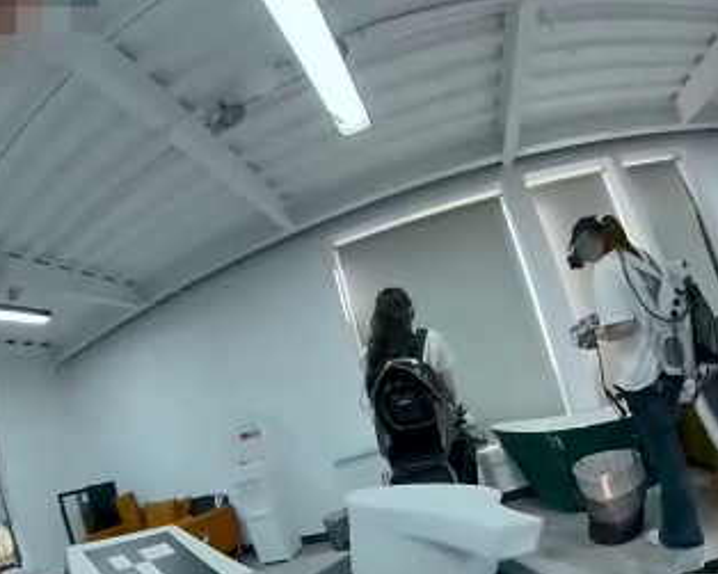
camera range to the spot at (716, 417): 79 centimeters
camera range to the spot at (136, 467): 329 centimeters
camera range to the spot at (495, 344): 269 centimeters
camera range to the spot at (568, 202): 276 centimeters
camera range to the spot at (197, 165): 243 centimeters
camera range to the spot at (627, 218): 252 centimeters
